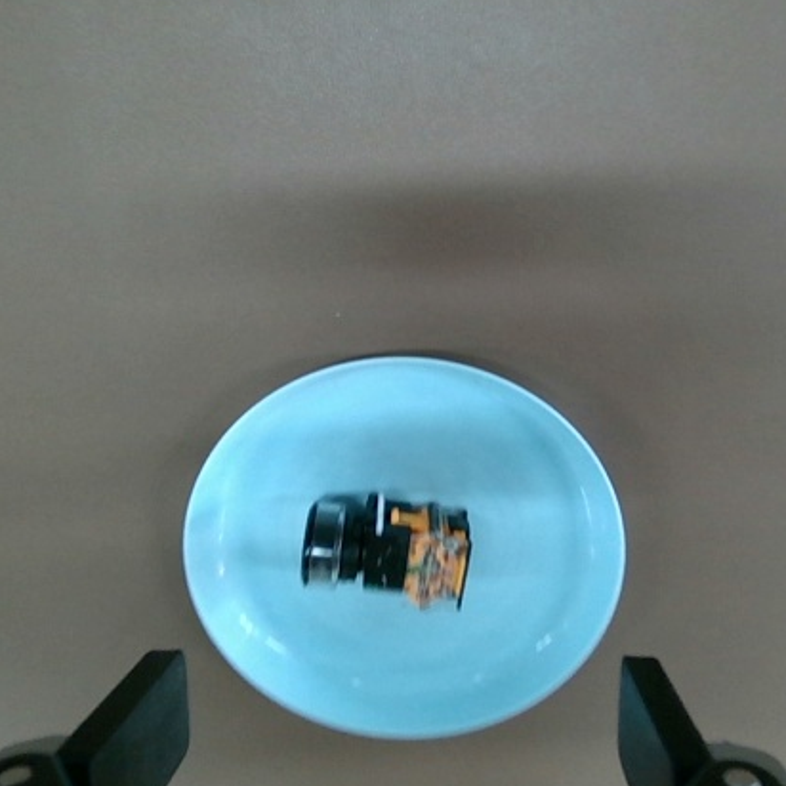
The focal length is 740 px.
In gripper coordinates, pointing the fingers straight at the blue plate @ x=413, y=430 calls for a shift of 0.7 centimetres left and 3.3 centimetres up.
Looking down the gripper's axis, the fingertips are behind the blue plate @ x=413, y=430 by 14.4 centimetres.
